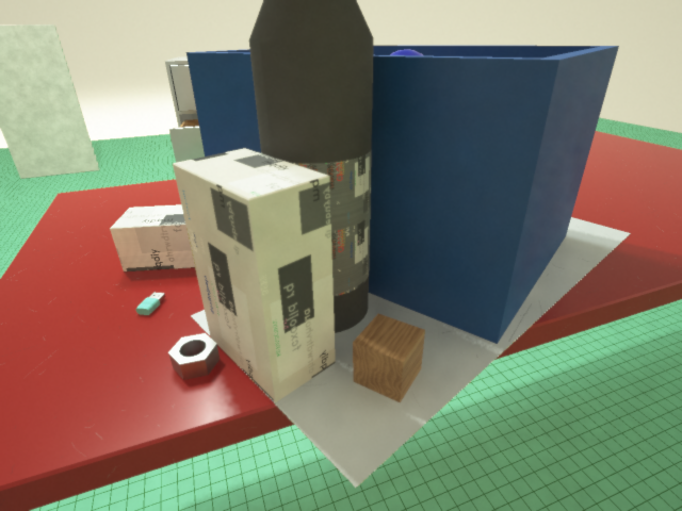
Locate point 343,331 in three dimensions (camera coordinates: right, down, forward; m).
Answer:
(0.002, 0.069, 0.365)

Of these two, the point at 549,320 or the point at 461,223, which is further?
the point at 549,320

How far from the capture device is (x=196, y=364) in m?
0.314

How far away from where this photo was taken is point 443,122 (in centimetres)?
30.0

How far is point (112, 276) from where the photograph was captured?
18.03 inches

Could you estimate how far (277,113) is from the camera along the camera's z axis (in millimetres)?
278

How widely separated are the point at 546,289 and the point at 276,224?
31.4 cm

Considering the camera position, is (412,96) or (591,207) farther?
(591,207)

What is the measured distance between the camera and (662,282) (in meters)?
0.429

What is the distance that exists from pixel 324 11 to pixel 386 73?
0.077m

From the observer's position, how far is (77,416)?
0.289 metres

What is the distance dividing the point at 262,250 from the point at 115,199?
1.814 feet

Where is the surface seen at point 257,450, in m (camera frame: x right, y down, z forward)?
(-0.213, 0.498, 1.032)

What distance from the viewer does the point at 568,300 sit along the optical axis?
0.403 metres

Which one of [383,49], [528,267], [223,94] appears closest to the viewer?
[528,267]

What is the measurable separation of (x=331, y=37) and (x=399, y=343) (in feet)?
0.683

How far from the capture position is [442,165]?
1.029 ft
